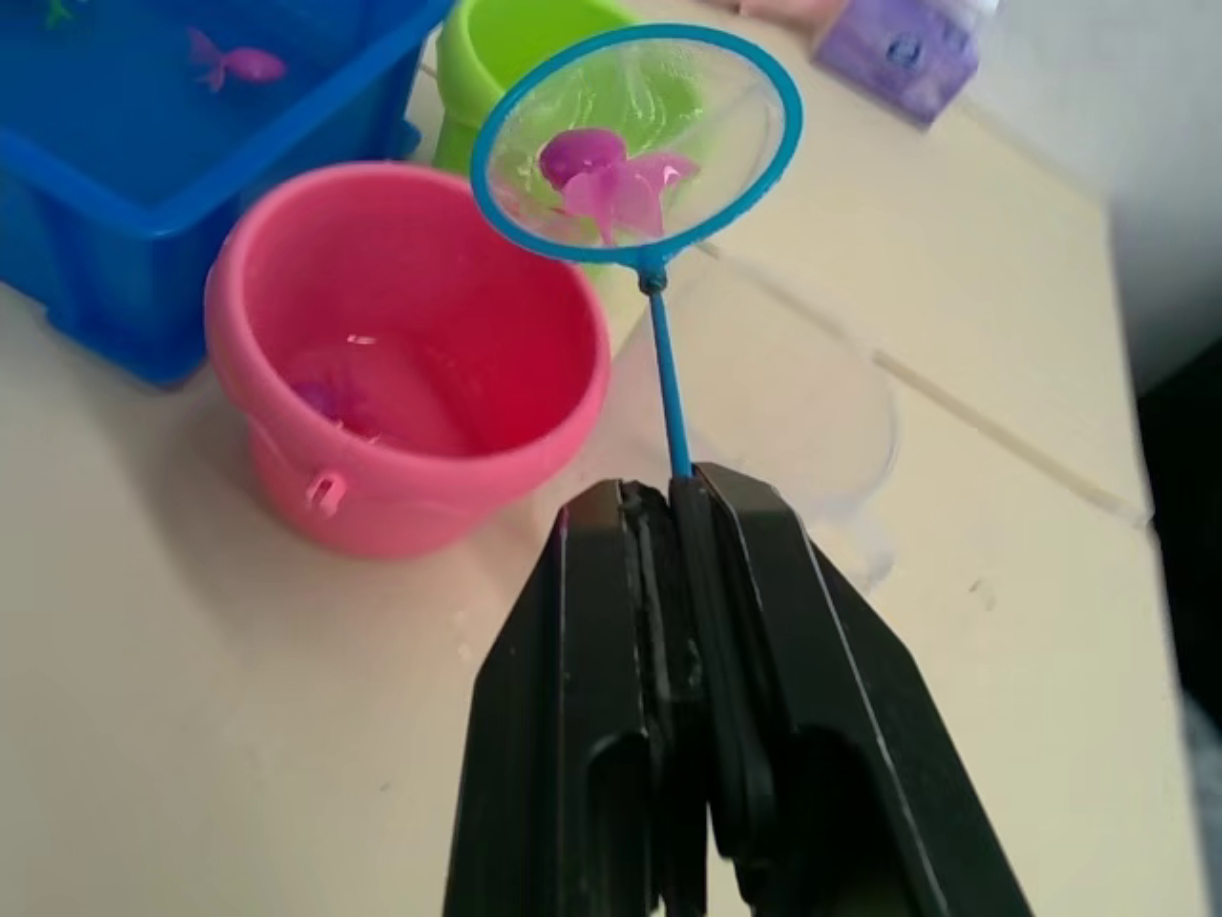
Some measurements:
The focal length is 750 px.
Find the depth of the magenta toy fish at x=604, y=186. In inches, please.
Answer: 7.1
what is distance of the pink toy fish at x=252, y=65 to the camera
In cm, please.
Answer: 32.7
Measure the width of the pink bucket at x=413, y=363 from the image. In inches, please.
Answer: 4.0
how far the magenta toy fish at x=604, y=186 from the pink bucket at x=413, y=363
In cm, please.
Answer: 12.3
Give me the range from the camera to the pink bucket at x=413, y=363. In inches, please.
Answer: 10.9
